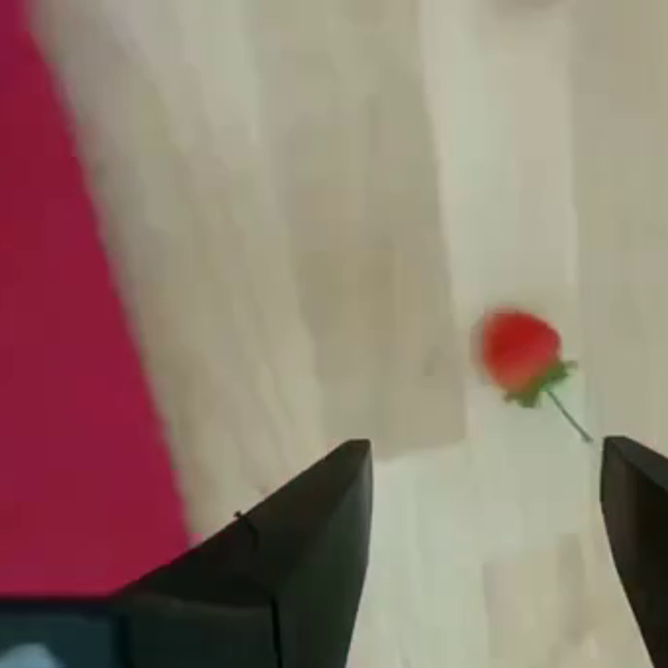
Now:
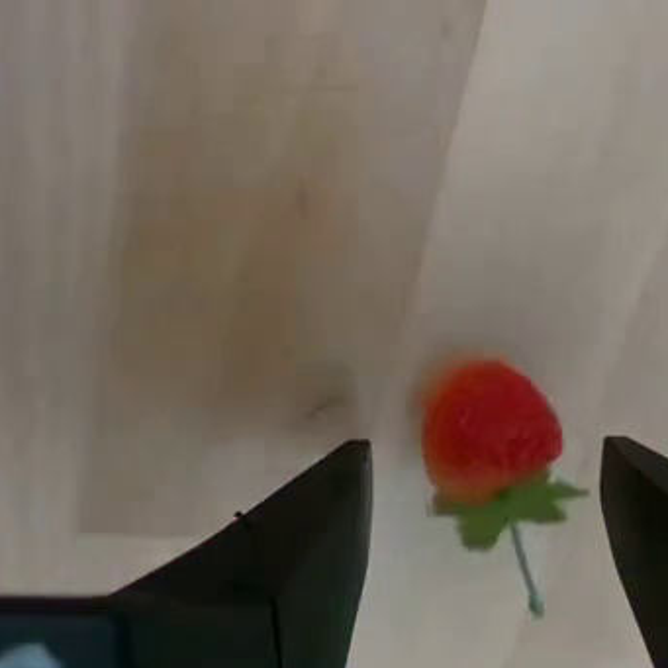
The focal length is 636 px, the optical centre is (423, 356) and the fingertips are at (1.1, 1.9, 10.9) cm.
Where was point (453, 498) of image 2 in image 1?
[513, 387]
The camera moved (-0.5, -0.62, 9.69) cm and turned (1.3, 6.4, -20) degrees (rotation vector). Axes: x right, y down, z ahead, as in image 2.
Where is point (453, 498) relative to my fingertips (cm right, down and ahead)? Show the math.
Match in image 1: (513, 387)
Lens distortion: small
With the camera's turn undone = (513, 387) rotated by (-1.3, -6.4, 20) degrees = (425, 417)
Shift in y = 417 - 498 = -81 px
Pixels from centre = 417 - 356 = 61 px
Depth = (focal length * move down - pixels from centre * move ahead) / shift = (636 * (-0.62) - 61 * 9.69) / (-81) = (-394.32 - 591.09) / (-81) = -985.41 / (-81) = 12.2 cm
Right of the camera = (x - centre x) * depth / focal length = (453 - 423) * 12.2 / 636 = 0.6 cm
Down from the camera = (y - centre y) * depth / focal length = (498 - 356) * 12.2 / 636 = 2.7 cm
Offset = (right, down, depth) - fingertips = (0.6, 2.7, 12.2) - (1.1, 1.9, 10.9) = (-0.5, 0.8, 1.3) cm
If I closed now, would that point be between the fingertips? maybe
